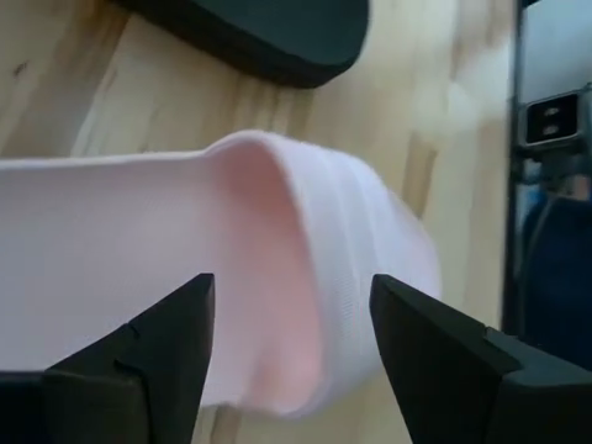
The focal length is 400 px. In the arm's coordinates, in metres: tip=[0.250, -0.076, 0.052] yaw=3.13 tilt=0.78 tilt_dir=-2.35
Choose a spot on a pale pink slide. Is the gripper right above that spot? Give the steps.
Pale pink slide: at (27, 250)
Going straight down, the gripper lands at: (180, 296)
Offset right in the picture: about -0.061 m
Offset up in the picture: about 0.015 m
Picture right, in the arm's axes = (cos(yaw), sin(yaw)) = (cos(3.13), sin(3.13)) = (-1.000, 0.012)
Picture up, in the arm's axes = (-sin(yaw), cos(yaw)) = (-0.012, -1.000)
Move = offset right * picture right + offset up * picture up = -0.061 * (-1.000, 0.012) + 0.015 * (-0.012, -1.000) = (0.061, -0.016) m
Goal = tip + move = (0.250, -0.076) + (0.061, -0.016) = (0.311, -0.092) m
Distance to move = sqrt(0.061^2 + (-0.016)^2) = 0.063 m
Lined up (within 0.02 m)? 0.063 >= 0.02, so no
